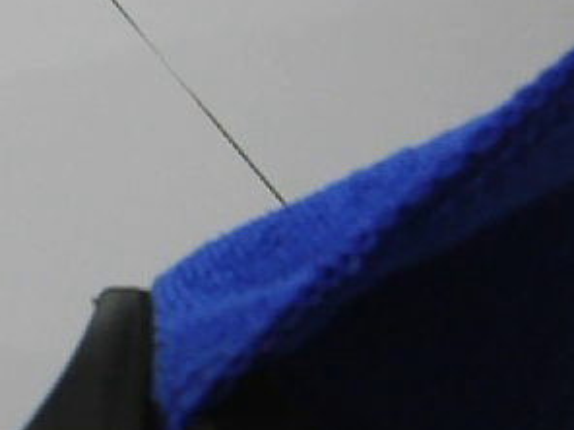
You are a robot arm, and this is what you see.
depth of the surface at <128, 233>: 79.7 centimeters
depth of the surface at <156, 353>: 10.0 centimeters
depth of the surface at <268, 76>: 86.0 centimeters
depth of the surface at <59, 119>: 81.0 centimeters
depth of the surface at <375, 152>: 85.9 centimeters
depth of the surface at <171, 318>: 10.7 centimeters
